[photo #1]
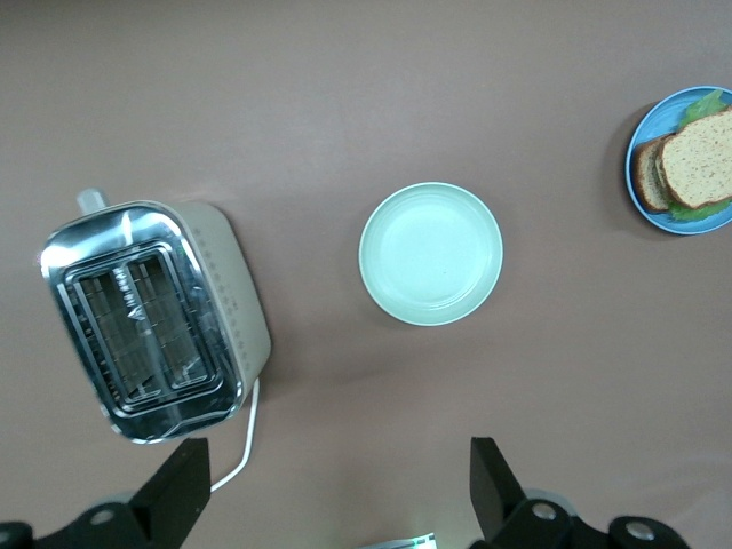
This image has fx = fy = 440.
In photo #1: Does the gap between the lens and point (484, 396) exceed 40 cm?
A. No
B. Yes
B.

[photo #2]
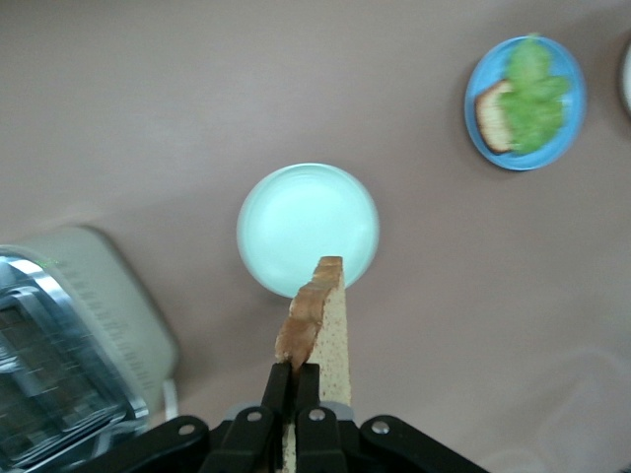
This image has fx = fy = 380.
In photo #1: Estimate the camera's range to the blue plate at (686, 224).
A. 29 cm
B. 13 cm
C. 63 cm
C.

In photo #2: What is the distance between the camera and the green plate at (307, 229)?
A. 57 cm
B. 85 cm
A.

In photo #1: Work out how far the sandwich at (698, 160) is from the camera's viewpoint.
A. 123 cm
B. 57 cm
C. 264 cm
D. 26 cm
B.

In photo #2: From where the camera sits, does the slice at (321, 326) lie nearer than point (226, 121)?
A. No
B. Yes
B.

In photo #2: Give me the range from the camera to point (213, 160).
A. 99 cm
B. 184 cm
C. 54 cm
C.

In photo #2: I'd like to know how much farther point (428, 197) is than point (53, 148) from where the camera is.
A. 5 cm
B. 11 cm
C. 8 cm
B.

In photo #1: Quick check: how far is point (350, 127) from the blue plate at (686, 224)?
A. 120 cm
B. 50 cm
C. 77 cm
B.

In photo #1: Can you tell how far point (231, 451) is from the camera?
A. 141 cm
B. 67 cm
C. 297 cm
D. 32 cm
B.

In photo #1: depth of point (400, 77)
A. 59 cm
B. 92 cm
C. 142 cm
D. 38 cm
A.

